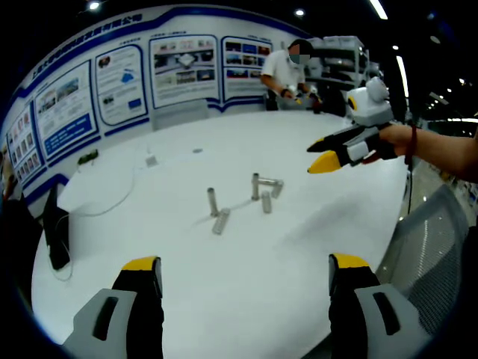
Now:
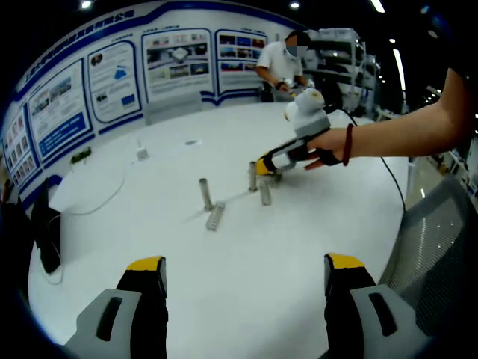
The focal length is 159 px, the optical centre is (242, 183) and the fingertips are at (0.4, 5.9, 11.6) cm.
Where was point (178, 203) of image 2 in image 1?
[185, 209]
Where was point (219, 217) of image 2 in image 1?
[224, 223]
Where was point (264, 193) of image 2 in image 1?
[266, 202]
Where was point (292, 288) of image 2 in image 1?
[293, 288]
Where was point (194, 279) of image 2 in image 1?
[199, 278]
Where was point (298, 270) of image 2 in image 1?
[298, 272]
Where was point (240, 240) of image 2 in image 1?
[243, 244]
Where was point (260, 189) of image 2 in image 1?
[262, 198]
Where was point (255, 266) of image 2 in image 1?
[257, 267]
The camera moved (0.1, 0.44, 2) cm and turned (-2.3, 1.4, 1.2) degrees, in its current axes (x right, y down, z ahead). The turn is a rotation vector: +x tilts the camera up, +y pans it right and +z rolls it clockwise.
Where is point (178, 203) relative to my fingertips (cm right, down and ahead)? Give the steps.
Same point in image 1: (185, 209)
Lens distortion: small
With the camera's turn undone = (185, 209) rotated by (2.3, -1.4, -1.2) degrees = (181, 204)
Shift in x = 181 - 178 = 3 px, too small to triangulate
Depth ≈ 27.6 cm
Right of the camera ≈ -11.9 cm
Down from the camera ≈ 3.7 cm
From the fingertips = (right, down, depth) - fingertips = (-11.9, 3.7, 27.6) - (0.4, 5.9, 11.6) = (-12.3, -2.2, 16.0) cm
Is that point where the fingertips would close? no
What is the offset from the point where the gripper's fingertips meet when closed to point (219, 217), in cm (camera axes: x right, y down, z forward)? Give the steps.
Same point in image 1: (224, 223)
Lens distortion: small
With the camera's turn undone = (224, 223) rotated by (2.3, -1.4, -1.2) degrees = (221, 217)
Shift in x = 221 - 219 = 2 px, too small to triangulate
Depth ≈ 24.5 cm
Right of the camera ≈ -3.6 cm
Down from the camera ≈ 5.4 cm
From the fingertips = (right, down, depth) - fingertips = (-3.6, 5.4, 24.5) - (0.4, 5.9, 11.6) = (-4.0, -0.5, 12.9) cm
Is that point where the fingertips would close? no
